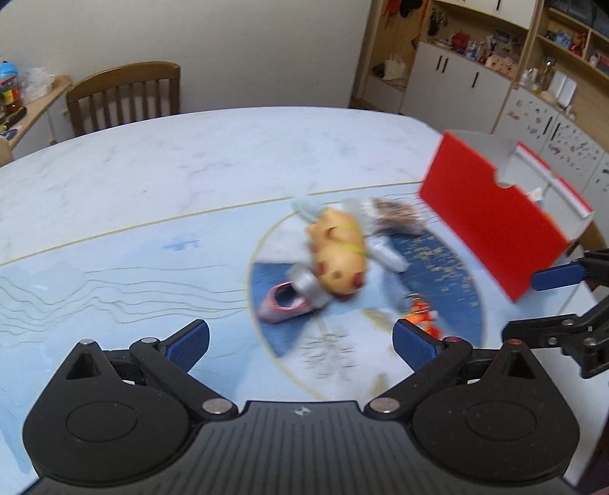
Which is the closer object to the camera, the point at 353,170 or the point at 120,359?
the point at 120,359

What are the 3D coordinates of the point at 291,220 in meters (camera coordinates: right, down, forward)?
(-0.011, -0.036, 0.310)

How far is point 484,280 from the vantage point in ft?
0.955

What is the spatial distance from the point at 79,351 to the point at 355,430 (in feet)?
0.307

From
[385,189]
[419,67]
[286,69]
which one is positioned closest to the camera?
[385,189]

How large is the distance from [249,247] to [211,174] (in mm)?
138

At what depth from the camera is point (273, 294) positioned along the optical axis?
208mm

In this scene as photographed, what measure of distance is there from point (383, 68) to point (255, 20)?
2229 mm

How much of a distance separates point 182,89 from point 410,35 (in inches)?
95.53

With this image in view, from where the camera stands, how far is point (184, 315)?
0.216 m

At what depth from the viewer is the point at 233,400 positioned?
178 millimetres

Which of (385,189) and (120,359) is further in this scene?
(385,189)

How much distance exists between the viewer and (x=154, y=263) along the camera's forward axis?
0.805ft

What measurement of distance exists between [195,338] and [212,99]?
1200 millimetres

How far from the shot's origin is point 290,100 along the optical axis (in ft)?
3.954

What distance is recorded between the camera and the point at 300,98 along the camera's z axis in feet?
3.988

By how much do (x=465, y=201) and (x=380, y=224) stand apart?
0.409 ft

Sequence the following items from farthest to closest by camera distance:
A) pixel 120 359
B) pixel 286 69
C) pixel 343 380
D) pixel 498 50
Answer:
pixel 498 50, pixel 286 69, pixel 343 380, pixel 120 359

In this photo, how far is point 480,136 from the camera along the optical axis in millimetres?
351

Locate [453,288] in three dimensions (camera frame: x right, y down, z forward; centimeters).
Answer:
(16.5, 3.7, 27.7)

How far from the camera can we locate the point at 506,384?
56mm

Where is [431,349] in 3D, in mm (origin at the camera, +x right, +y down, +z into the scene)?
(49, 36, 95)

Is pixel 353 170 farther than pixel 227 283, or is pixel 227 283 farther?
pixel 353 170
